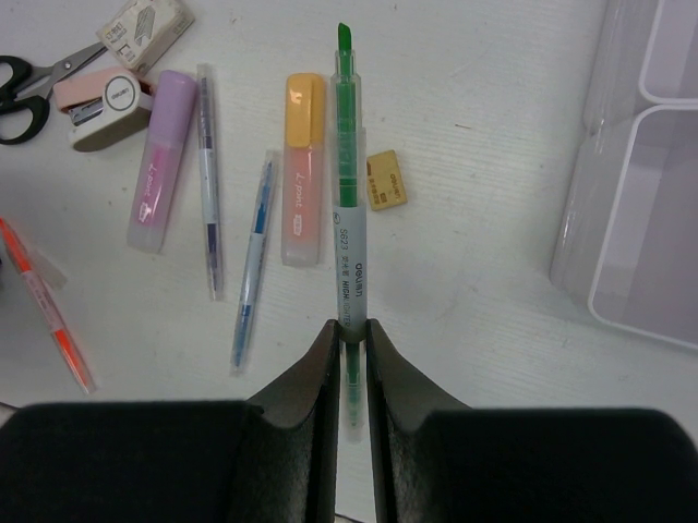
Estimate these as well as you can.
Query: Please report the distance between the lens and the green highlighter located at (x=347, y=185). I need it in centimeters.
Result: 11.6 centimeters
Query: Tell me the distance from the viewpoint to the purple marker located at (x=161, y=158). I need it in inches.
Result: 10.7 inches
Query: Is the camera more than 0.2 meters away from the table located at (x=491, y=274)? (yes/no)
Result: yes
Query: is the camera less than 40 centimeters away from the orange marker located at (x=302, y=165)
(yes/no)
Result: yes
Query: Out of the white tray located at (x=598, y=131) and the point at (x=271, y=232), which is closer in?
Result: the white tray located at (x=598, y=131)
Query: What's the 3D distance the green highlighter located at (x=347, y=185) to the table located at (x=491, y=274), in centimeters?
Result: 17.2 centimeters
